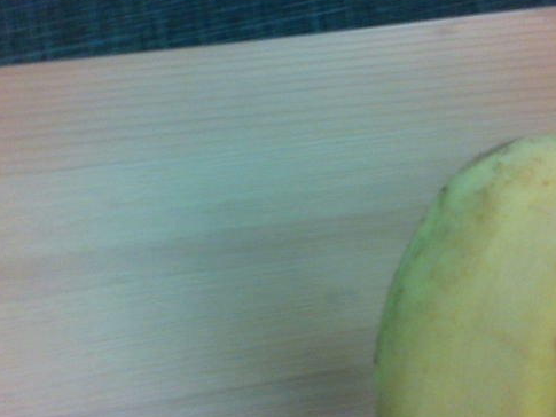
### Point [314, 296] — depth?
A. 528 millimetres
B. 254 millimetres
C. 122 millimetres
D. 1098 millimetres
B

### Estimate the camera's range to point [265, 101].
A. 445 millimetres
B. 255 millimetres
B

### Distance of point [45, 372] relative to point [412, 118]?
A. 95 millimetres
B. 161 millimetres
B

